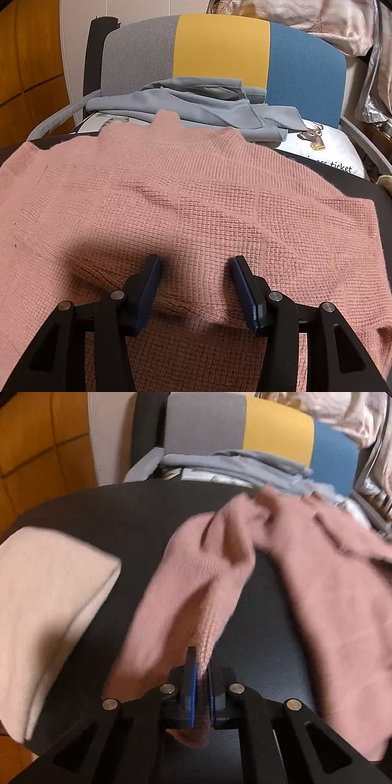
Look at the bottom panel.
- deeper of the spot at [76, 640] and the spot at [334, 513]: the spot at [334, 513]
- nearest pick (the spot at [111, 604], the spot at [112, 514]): the spot at [111, 604]
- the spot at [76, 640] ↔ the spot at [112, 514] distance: 24.3 cm
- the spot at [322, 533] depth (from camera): 27.1 cm
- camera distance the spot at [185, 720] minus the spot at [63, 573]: -10.4 cm
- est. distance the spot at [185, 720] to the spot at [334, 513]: 48.6 cm
